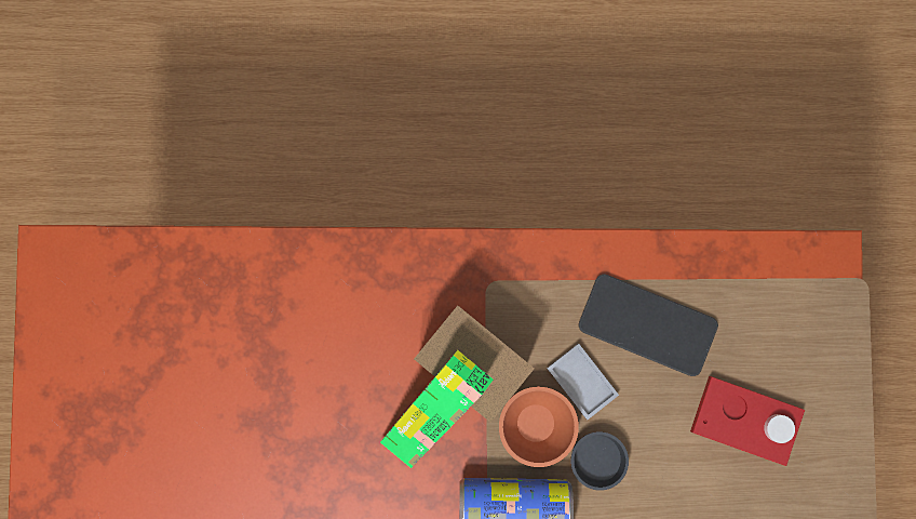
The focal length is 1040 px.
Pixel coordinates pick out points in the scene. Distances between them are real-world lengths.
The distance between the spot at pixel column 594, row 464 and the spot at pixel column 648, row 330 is 16.3 cm.
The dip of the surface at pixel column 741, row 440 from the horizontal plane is 0 deg.
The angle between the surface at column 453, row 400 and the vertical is 35 deg.
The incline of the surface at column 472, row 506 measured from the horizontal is 14 deg.
